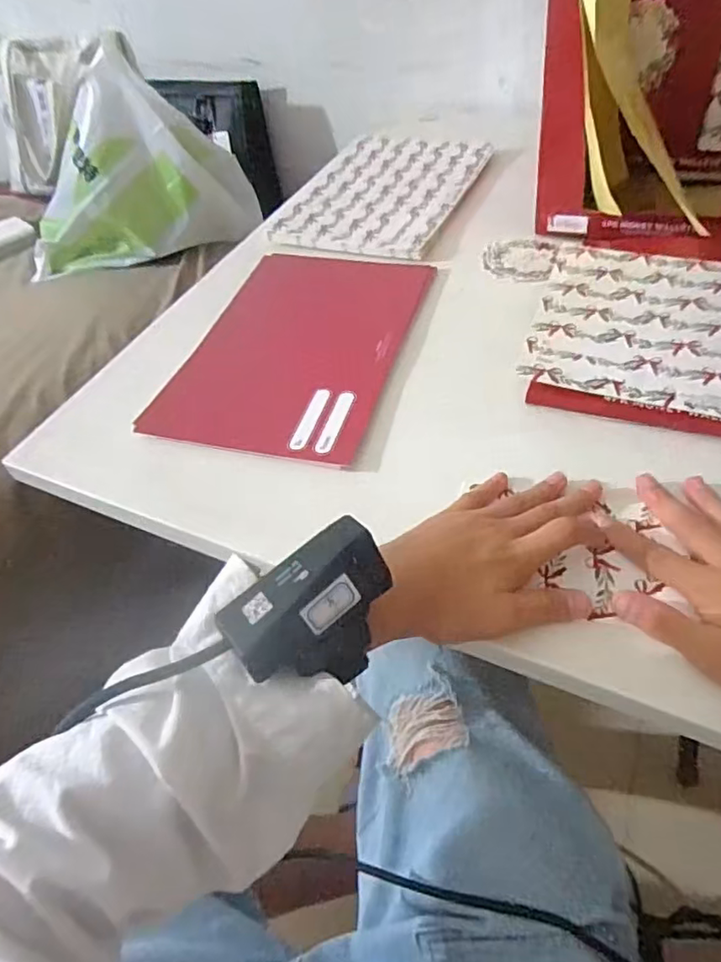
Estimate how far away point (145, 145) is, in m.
0.740
